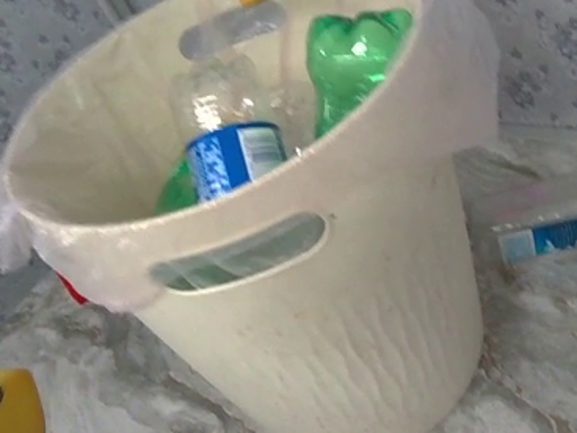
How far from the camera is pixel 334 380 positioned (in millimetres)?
384

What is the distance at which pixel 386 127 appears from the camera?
0.279 m

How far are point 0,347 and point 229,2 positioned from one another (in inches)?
19.83

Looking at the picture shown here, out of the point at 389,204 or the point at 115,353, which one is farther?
the point at 115,353

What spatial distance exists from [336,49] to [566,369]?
31.2 cm

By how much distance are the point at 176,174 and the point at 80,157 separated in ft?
0.246

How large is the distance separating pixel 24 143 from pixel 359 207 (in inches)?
8.49

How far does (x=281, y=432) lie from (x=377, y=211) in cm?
23.0

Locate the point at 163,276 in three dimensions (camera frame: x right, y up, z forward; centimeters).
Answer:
(-5.9, -2.8, 30.1)

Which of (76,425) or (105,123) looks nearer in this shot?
(105,123)

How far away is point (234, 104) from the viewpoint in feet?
1.197

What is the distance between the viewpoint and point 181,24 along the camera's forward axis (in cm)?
46.7

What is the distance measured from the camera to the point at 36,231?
0.997 ft

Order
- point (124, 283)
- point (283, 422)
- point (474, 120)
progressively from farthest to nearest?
point (283, 422)
point (474, 120)
point (124, 283)

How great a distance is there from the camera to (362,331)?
35.6cm

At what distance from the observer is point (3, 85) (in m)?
0.776

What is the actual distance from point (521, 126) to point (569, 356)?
294mm

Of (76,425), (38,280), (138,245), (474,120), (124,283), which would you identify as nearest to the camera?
(138,245)

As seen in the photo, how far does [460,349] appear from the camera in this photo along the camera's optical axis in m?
0.441

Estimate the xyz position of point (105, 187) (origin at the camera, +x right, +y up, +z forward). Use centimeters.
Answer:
(-12.9, 2.1, 44.6)

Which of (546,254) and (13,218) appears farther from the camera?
(546,254)

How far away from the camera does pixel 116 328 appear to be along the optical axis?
2.246 feet

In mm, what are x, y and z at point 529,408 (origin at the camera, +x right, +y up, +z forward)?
(178, -141, 451)
